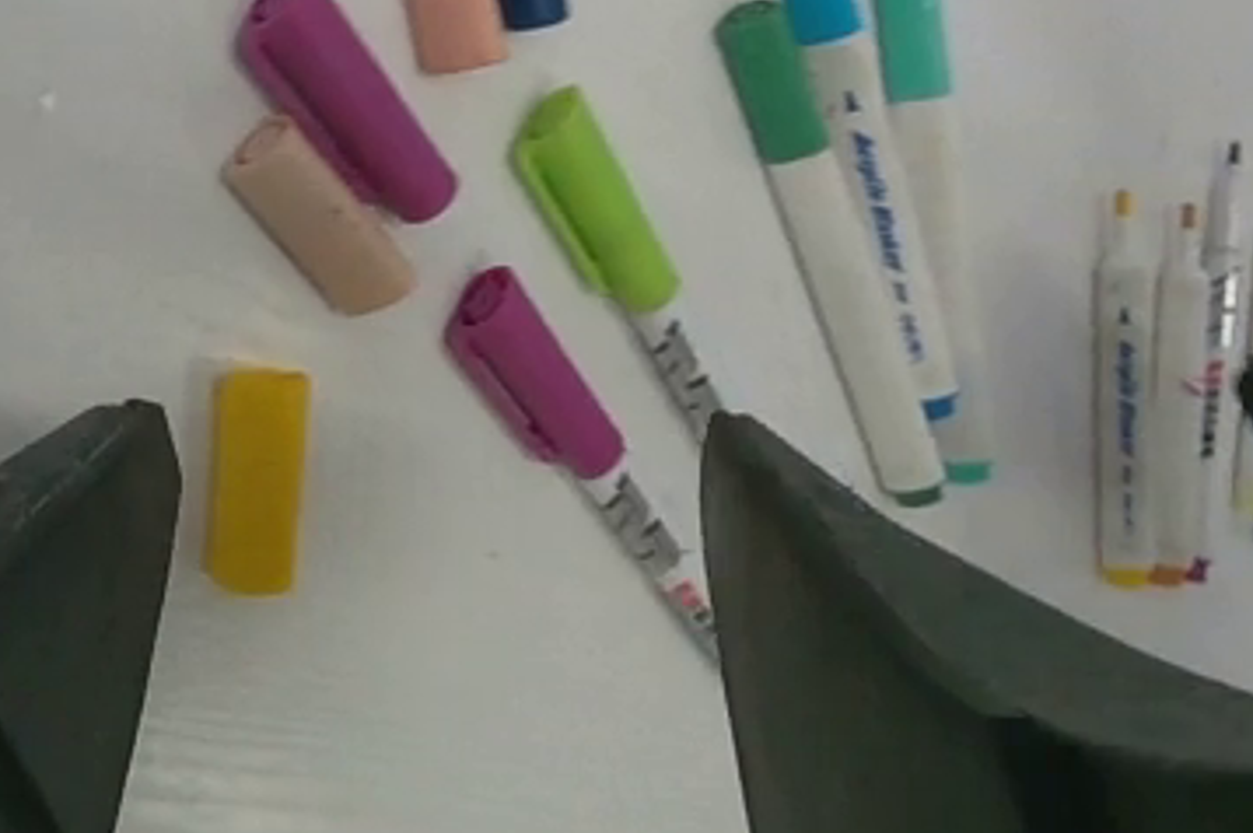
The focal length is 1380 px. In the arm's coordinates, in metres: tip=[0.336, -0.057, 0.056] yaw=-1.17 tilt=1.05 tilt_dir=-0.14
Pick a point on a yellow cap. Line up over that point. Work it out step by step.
Yellow cap: pixel (260, 435)
Spot straight below the gripper: (204, 385)
Gap right in the picture ~ 0.007 m
Gap up in the picture ~ -0.007 m
Picture right, in the arm's axes = (cos(yaw), sin(yaw)) = (cos(-1.17), sin(-1.17)) = (0.390, -0.921)
Picture up, in the arm's axes = (-sin(yaw), cos(yaw)) = (0.921, 0.390)
Move = gap right * picture right + gap up * picture up = 0.007 * (0.390, -0.921) + (-0.007) * (0.921, 0.390) = (-0.004, -0.009) m
Goal = tip + move = (0.336, -0.057) + (-0.004, -0.009) = (0.332, -0.066) m
Distance to move = sqrt((-0.004)**2 + (-0.009)**2) = 0.010 m
Lined up to begin with (within 0.02 m)? 0.010 < 0.02, so yes
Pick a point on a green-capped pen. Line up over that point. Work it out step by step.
Green-capped pen: pixel (572, 173)
Spot straight below the gripper: (204, 385)
Gap right in the picture ~ 0.064 m
Gap up in the picture ~ 0.030 m
Picture right, in the arm's axes = (cos(yaw), sin(yaw)) = (cos(-1.17), sin(-1.17)) = (0.390, -0.921)
Picture up, in the arm's axes = (-sin(yaw), cos(yaw)) = (0.921, 0.390)
Move = gap right * picture right + gap up * picture up = 0.064 * (0.390, -0.921) + 0.030 * (0.921, 0.390) = (0.053, -0.047) m
Goal = tip + move = (0.336, -0.057) + (0.053, -0.047) = (0.389, -0.104) m
Distance to move = sqrt(0.053**2 + (-0.047)**2) = 0.071 m
Lined up to begin with (within 0.02 m)? 0.071 >= 0.02, so no
